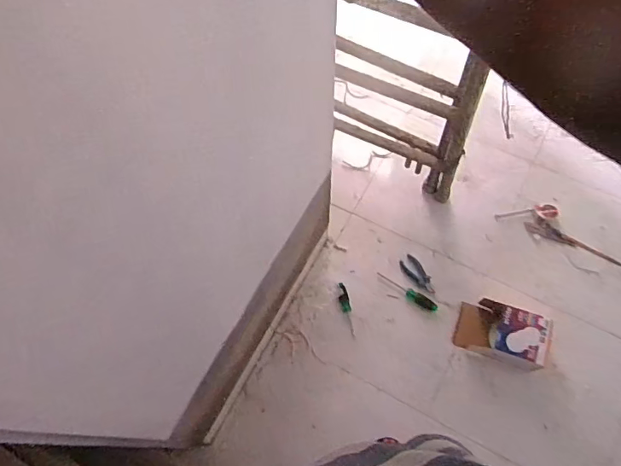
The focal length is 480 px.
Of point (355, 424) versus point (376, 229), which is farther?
point (376, 229)

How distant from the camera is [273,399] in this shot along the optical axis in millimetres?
1604

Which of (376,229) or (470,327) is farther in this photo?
(376,229)

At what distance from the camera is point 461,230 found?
2.03 meters

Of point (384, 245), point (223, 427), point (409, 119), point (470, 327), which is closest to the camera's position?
point (223, 427)

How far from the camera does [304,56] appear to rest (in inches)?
34.24

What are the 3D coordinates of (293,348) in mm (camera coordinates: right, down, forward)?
(-58, 402, 1666)

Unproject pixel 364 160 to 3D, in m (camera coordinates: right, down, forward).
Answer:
(0.236, -0.315, 2.090)

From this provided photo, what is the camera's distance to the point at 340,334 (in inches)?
67.77

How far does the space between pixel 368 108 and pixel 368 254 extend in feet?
2.71

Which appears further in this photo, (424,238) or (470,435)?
(424,238)

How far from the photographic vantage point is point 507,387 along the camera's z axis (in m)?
1.64

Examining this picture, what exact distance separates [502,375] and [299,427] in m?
0.71

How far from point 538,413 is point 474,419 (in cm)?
20.6

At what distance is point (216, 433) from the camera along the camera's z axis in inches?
60.55

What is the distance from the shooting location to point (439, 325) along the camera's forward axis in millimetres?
1718

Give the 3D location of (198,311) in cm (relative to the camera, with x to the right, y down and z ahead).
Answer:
(-23.2, 16.3, 98.9)

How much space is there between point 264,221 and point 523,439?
4.006 feet

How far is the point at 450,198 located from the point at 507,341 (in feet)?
2.13

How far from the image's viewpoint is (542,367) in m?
1.63

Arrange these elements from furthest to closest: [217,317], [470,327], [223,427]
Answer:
[470,327] → [223,427] → [217,317]

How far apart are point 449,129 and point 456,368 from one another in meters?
0.82

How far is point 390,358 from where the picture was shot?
170.9 centimetres
